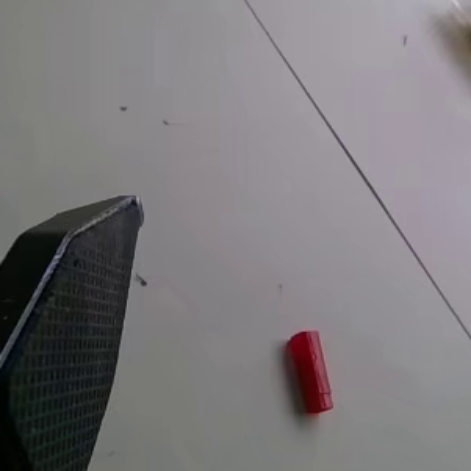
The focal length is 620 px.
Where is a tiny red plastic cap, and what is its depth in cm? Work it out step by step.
Location: (305, 351)
Opposite edges: (300, 332), (322, 410)
Size in the image = √((322 - 300)² + (410 - 332)²) = 81 px
Real size ≈ 2.8 cm
Depth = focal length · real size / size in the image = 620 · 2.8 / 81 = 21.4 cm
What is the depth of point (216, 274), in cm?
22.2
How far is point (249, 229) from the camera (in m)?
0.244
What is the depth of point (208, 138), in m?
0.259
